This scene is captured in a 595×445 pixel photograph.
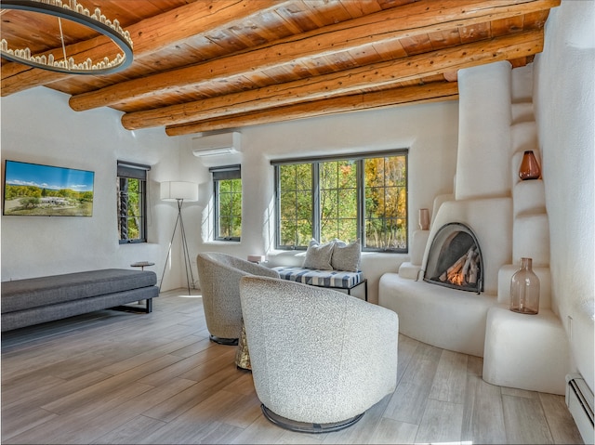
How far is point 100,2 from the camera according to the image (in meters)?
2.80

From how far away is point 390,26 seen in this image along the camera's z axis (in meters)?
2.81

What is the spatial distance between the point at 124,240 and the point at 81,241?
2.77ft

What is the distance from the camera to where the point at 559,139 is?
2529 mm

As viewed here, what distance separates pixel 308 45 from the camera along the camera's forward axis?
3.15m

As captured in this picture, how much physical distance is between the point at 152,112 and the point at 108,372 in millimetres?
3673

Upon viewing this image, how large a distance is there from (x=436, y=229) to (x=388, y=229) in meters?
1.20

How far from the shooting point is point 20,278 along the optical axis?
421cm

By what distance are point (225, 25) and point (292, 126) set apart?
2889mm

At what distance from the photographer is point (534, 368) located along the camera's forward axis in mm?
2488

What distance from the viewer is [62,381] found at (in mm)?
2598

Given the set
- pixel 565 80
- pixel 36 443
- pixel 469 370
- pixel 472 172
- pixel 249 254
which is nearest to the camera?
pixel 36 443

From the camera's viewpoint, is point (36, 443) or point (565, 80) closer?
point (36, 443)

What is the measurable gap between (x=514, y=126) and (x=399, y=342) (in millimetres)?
2352

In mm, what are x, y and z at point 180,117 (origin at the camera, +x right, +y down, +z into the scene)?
(-1593, -1435, 5078)

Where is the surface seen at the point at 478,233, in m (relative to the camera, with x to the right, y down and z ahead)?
(1.66, 0.10, 3.42)

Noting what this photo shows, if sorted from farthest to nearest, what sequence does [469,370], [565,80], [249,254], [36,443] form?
[249,254] → [469,370] → [565,80] → [36,443]

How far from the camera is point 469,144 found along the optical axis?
3719mm

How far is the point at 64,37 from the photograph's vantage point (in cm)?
332

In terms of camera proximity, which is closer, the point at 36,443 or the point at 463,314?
the point at 36,443

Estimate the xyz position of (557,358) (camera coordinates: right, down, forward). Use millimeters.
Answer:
(1705, 890, 2439)

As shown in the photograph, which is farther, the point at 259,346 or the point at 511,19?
the point at 511,19

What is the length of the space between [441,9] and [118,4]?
239cm
